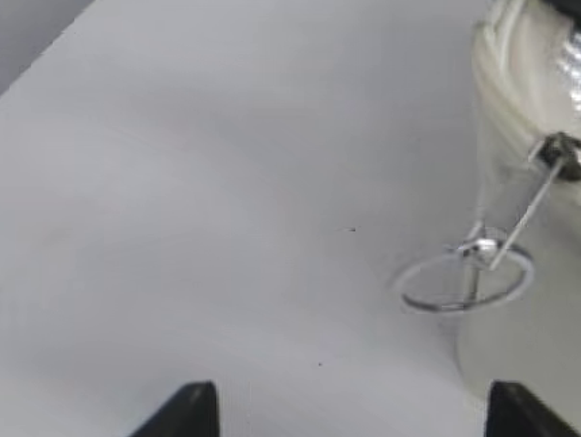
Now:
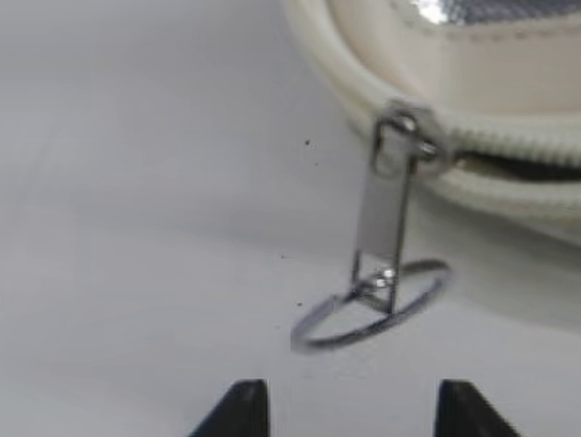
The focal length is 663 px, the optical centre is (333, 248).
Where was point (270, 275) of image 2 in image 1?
[293, 329]
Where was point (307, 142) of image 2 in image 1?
[351, 228]
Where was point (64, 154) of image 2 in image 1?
[125, 184]
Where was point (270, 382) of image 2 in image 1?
[272, 423]
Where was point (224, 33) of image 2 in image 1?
[298, 127]
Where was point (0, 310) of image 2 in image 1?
[20, 301]
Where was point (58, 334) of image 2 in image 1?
[73, 335]
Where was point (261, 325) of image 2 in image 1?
[274, 370]
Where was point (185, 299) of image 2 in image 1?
[207, 332]
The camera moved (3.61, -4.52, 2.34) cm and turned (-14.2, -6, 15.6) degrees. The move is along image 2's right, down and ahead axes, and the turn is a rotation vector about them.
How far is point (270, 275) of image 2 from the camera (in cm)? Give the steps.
Match in image 1: (293, 329)
Lens distortion: small
Corrected for the turn = (293, 329) rotated by (14.2, 6, -15.6) degrees = (363, 164)
Parallax in y = 164 - 275 = -111 px
Pixels from centre = 164 - 248 = -84 px
Depth = (focal length × move down - pixels from centre × move ahead) / parallax = (663 × (-4.52) - (-84) × 2.34) / (-111) = (-2996.76 - (-196.56)) / (-111) = -2800.2 / (-111) = 25.2 cm
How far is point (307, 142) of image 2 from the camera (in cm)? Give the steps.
Match in image 1: (351, 228)
Lens distortion: small
Corrected for the turn = (351, 228) rotated by (14.2, 6, -15.6) degrees = (393, 46)
Parallax in y = 46 - 142 = -96 px
Pixels from centre = 46 - 248 = -202 px
Depth = (focal length × move down - pixels from centre × move ahead) / parallax = (663 × (-4.52) - (-202) × 2.34) / (-96) = (-2996.76 - (-472.68)) / (-96) = -2524.08 / (-96) = 26.3 cm
